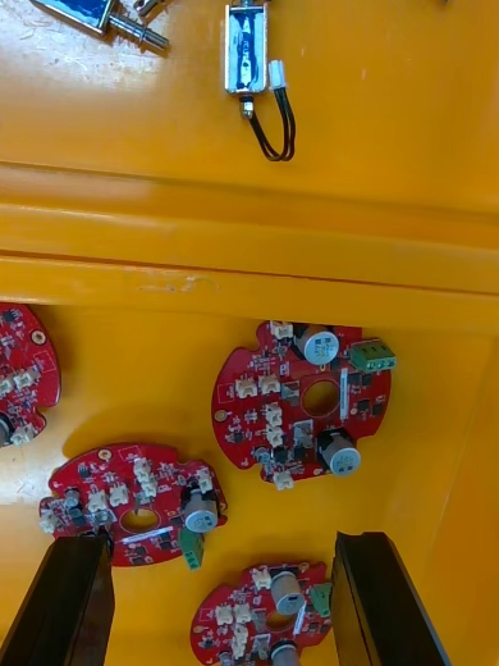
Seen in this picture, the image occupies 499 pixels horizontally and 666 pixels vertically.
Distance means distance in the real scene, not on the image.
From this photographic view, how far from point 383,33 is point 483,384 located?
173 mm

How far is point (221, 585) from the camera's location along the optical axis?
280 millimetres

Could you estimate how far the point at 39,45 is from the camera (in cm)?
18.4

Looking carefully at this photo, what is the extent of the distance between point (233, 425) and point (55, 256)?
12.2 centimetres

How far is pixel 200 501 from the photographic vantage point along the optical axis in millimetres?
248

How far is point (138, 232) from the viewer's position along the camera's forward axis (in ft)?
0.501

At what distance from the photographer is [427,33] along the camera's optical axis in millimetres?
198

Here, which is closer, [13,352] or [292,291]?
[292,291]

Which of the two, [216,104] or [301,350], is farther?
[301,350]

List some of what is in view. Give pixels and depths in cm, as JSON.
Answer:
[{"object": "board", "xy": [261, 621], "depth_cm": 29.4}]

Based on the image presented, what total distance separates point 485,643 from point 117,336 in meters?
0.234

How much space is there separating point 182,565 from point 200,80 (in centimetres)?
25.1

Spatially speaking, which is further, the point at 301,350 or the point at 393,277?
the point at 301,350

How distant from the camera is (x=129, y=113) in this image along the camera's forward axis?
197mm

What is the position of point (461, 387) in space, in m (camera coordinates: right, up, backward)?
(0.109, -0.028, -0.264)

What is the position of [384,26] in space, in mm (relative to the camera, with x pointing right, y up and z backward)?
(53, 121, -195)

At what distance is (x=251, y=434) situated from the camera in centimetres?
24.3

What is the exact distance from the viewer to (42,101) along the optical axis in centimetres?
19.2
